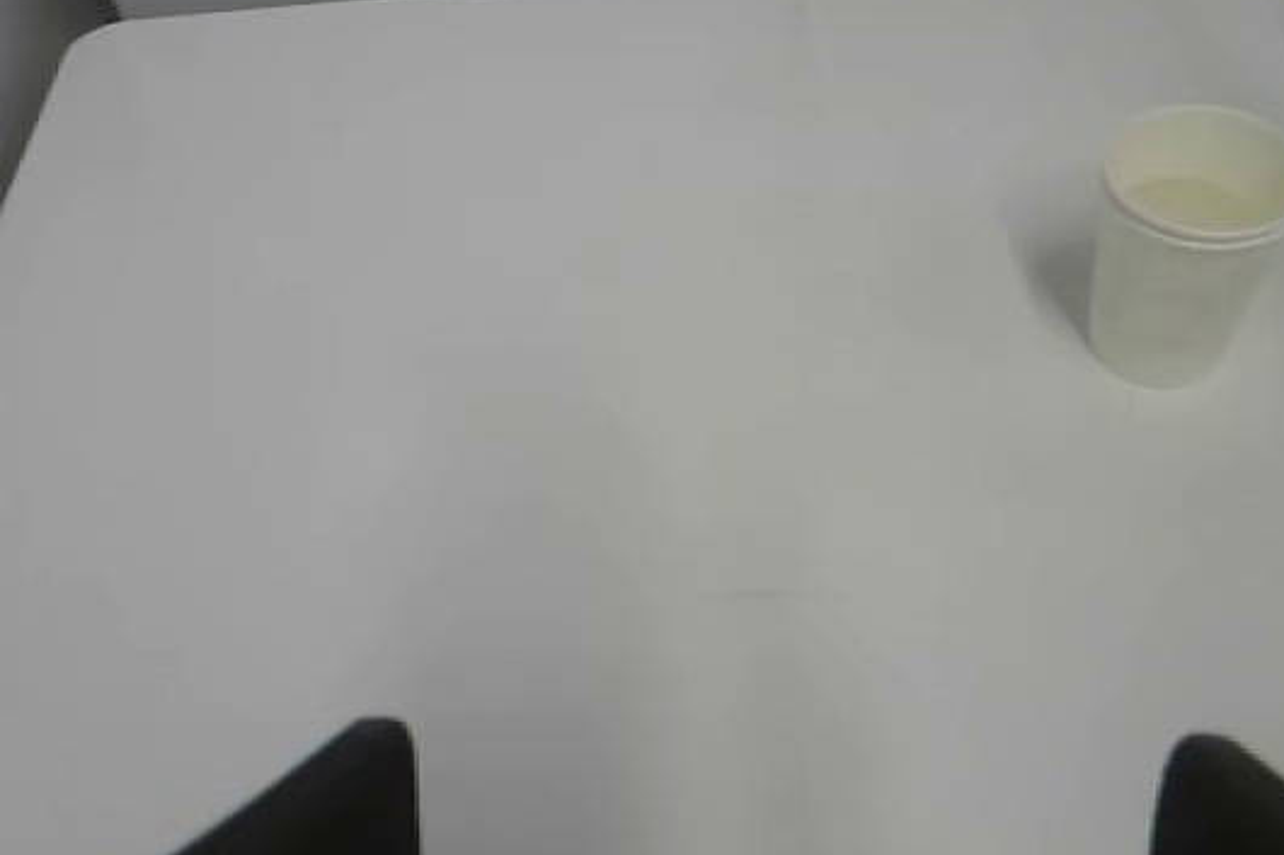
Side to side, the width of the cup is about 0.06 m.
